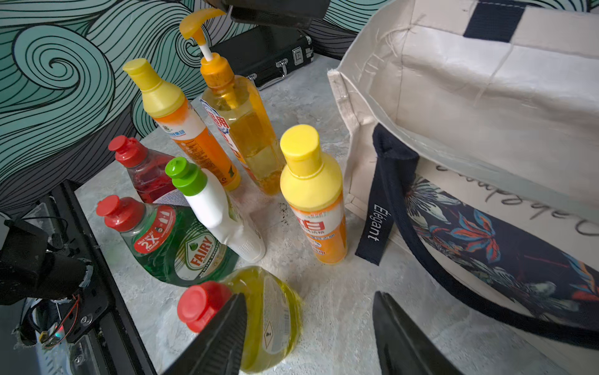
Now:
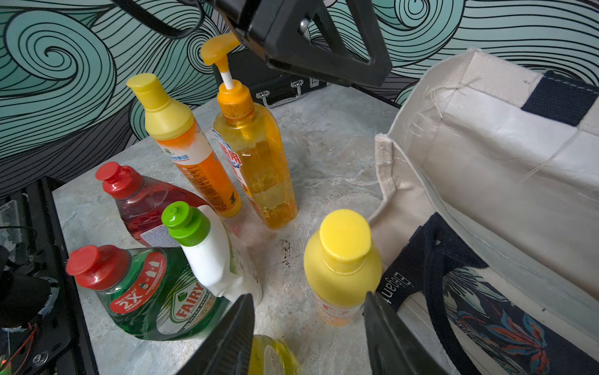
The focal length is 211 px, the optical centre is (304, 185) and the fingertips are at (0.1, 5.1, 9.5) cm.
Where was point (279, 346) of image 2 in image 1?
[282, 284]
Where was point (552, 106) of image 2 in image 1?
[488, 28]
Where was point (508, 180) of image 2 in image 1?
[467, 109]
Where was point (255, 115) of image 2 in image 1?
[235, 83]
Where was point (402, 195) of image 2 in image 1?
[367, 130]
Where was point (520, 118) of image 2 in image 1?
[463, 45]
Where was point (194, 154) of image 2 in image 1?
[190, 129]
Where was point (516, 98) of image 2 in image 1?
[458, 27]
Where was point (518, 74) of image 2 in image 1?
[457, 4]
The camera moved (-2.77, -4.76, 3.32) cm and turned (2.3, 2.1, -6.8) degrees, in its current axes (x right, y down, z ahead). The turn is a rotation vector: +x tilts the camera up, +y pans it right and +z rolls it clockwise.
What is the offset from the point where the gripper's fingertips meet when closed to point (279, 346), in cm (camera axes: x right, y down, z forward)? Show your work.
In image 1: (282, 284)
Lens distortion: small
Corrected for the turn = (282, 284) rotated by (-2.3, -2.1, 6.8) degrees = (261, 291)
Shift in y = 291 − 346 = -55 px
Pixels from centre = 291 − 185 = 106 px
Depth = (focal length × move down − pixels from centre × move ahead) ÷ shift = (211 × (-4.76) − 106 × 3.32) ÷ (-55) = (-1004.36 − 351.92) ÷ (-55) = -1356.28 ÷ (-55) = 24.7 cm
Right of the camera ≈ -3.0 cm
Down from the camera ≈ 17.6 cm
From the fingertips = (right, down, depth) − fingertips = (-3.0, 17.6, 24.7) − (0.1, 5.1, 9.5) = (-3.1, 12.5, 15.2) cm
Between the fingers? no
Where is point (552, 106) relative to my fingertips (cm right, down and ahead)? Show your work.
In image 1: (488, 28)
Lens distortion: small
Corrected for the turn = (488, 28) rotated by (-2.3, -2.1, 6.8) degrees = (486, 66)
Shift in x = 486 − 552 = -66 px
Pixels from centre = 486 − 304 = 182 px
Depth = (focal length × move right − pixels from centre × move ahead) ÷ shift = (211 × (-2.77) − 182 × 3.32) ÷ (-66) = (-584.47 − 604.24) ÷ (-66) = -1188.71 ÷ (-66) = 18.0 cm
Right of the camera ≈ 21.3 cm
Down from the camera ≈ -6.3 cm
From the fingertips = (right, down, depth) − fingertips = (21.3, -6.3, 18.0) − (0.1, 5.1, 9.5) = (21.2, -11.4, 8.5) cm
Between the fingers? no
